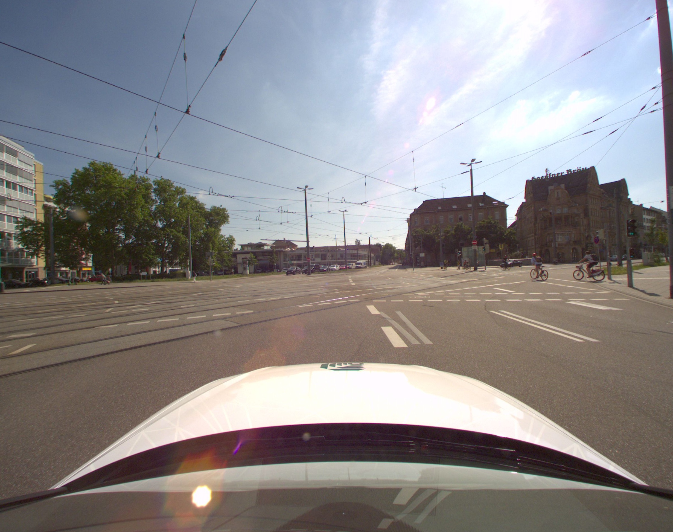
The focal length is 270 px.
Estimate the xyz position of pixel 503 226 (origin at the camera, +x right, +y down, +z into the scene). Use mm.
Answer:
(40266, -9388, 63404)

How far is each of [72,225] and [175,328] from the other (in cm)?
4973

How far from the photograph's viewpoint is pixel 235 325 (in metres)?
6.75

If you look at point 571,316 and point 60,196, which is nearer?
point 571,316

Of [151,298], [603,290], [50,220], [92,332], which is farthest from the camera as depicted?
[50,220]

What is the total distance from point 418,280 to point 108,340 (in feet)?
60.2

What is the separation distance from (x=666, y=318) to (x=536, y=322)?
335 cm

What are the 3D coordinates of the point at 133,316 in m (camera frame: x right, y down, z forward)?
(-6.73, 1.64, 8.89)

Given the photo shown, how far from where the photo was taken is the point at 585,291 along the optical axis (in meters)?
11.5

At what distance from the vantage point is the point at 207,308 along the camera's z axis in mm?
10065

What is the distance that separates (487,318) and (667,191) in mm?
8563

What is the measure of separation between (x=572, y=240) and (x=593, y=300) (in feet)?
248

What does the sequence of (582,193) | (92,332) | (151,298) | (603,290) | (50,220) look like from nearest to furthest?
(92,332) → (603,290) → (151,298) → (50,220) → (582,193)

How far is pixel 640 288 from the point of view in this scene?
37.6ft

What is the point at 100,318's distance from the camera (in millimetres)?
8815

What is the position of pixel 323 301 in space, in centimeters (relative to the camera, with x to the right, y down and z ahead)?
(-50, 139, 1050)

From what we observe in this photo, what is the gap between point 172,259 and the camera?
188 ft

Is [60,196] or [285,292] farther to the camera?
[60,196]

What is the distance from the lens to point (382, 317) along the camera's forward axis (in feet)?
23.7

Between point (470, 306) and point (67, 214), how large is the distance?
5785 centimetres

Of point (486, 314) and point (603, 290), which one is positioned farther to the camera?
point (603, 290)

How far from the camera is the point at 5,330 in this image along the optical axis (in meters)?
7.31

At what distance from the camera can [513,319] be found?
6640 millimetres
